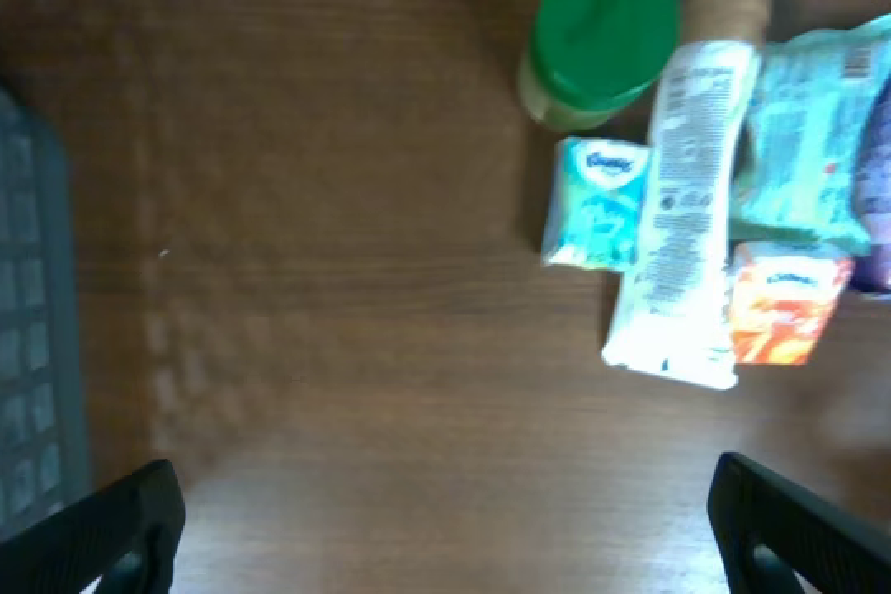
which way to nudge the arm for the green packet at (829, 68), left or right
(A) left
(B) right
B
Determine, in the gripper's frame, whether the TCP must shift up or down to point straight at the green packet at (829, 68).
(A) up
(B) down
A
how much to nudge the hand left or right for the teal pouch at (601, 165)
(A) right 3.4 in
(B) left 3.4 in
A
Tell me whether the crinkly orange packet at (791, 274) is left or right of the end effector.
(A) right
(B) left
A
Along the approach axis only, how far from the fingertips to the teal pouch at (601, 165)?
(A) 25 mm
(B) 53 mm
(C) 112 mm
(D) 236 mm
D
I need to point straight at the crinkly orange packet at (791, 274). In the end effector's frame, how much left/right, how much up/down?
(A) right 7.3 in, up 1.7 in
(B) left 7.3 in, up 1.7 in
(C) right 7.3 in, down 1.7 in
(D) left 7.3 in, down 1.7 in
C
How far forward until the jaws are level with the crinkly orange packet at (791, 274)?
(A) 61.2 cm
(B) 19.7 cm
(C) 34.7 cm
B
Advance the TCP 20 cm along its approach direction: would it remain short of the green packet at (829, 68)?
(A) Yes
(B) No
A
